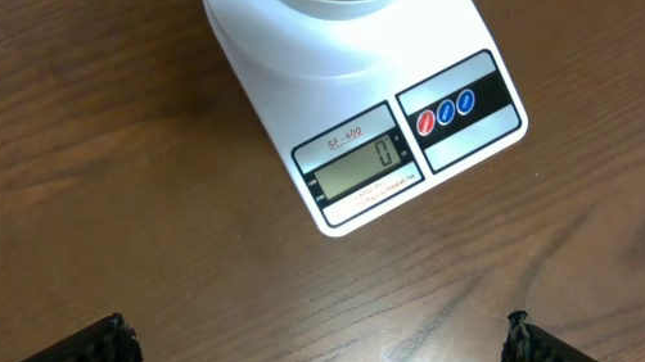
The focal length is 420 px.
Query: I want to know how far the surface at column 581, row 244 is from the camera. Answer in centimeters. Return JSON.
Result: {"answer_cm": 27.9}
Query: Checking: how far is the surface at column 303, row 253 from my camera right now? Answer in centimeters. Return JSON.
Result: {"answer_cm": 27.0}
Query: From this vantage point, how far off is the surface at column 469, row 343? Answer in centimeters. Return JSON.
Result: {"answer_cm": 27.1}
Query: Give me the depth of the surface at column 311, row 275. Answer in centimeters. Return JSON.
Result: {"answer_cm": 26.9}
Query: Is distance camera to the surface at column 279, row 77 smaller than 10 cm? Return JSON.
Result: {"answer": false}
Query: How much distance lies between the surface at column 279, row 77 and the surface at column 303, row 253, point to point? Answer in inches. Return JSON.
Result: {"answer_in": 4.4}
